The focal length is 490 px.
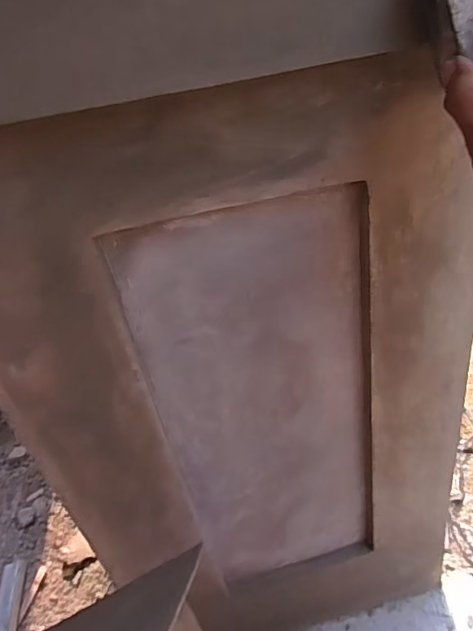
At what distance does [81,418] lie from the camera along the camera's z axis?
0.435 metres

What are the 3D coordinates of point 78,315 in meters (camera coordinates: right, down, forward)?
(-0.115, -0.001, 0.371)

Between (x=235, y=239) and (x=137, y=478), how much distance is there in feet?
0.855

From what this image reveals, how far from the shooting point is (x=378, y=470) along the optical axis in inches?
21.89

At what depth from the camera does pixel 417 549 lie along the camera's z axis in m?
0.695

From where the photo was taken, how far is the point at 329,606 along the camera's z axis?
0.732 m

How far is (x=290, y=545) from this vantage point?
25.28 inches

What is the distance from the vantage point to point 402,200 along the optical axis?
36.0 cm

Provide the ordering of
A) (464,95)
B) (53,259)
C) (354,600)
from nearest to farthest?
(464,95)
(53,259)
(354,600)

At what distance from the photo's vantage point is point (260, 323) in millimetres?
425

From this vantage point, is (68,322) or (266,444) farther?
(266,444)

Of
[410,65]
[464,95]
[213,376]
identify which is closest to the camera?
[464,95]

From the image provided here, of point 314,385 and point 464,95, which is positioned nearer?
point 464,95

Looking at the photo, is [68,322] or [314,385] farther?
[314,385]

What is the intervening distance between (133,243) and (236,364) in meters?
0.148

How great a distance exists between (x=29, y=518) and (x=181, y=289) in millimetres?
660

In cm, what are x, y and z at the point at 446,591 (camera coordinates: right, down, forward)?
(31.2, 40.6, 74.3)

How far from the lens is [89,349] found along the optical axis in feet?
1.291

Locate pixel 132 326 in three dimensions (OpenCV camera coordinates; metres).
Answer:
(-0.083, 0.008, 0.404)

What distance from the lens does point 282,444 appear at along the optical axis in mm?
527

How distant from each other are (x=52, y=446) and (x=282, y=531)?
31.1cm

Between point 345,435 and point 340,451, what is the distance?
27 mm

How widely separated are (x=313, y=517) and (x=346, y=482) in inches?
2.65
